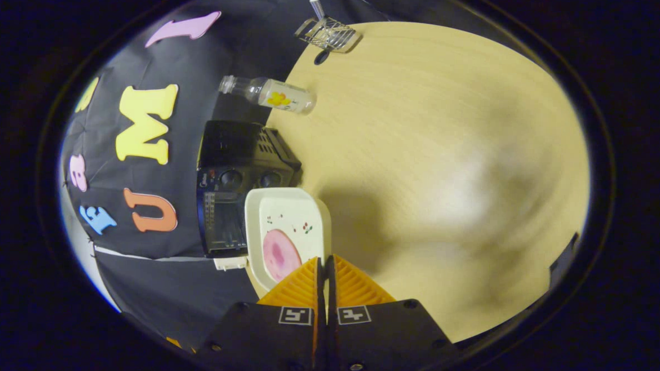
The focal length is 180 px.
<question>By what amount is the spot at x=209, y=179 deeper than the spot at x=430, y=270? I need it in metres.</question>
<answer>0.078 m.</answer>
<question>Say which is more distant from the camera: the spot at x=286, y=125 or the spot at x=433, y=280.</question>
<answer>The spot at x=286, y=125.</answer>
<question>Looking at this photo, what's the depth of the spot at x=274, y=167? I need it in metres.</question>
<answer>0.296 m.</answer>
